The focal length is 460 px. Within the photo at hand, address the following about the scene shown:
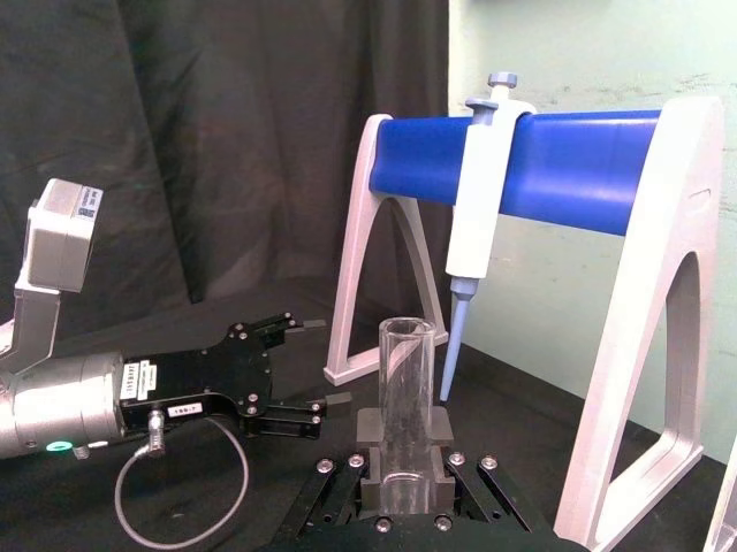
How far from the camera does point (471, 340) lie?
985mm

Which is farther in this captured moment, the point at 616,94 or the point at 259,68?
the point at 259,68

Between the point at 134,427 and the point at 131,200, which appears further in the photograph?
the point at 131,200

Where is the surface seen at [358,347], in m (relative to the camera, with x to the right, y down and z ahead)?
(-0.012, 0.091, 0.581)

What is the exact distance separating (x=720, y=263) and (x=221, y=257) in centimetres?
71.3

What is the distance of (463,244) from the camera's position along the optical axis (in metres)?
0.312

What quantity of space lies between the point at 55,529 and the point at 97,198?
0.275m

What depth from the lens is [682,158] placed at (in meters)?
0.222

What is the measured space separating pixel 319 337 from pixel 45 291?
397mm

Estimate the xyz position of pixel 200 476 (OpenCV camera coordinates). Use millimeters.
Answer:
(-140, 169, 379)

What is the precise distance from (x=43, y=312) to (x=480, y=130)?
273 mm

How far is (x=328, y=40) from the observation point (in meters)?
0.712

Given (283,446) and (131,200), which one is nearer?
(283,446)

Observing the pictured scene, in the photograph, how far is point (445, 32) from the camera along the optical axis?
2.458ft

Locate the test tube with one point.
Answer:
(404, 385)

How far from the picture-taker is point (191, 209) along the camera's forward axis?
2.273 ft

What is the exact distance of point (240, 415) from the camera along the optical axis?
0.976ft

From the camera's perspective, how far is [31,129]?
0.546m
